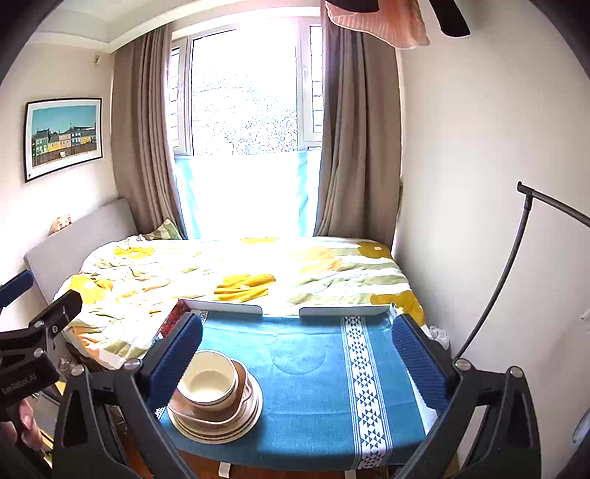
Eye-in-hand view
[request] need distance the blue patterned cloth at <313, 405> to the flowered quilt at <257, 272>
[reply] approximately 33.7 in
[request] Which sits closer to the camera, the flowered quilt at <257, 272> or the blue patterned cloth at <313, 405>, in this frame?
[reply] the blue patterned cloth
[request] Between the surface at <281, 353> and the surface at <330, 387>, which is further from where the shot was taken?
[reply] the surface at <281, 353>
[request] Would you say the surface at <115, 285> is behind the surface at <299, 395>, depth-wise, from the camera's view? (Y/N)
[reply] Y
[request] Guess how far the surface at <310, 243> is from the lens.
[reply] approximately 55.3 in
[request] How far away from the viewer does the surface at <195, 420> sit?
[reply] approximately 10.8 in
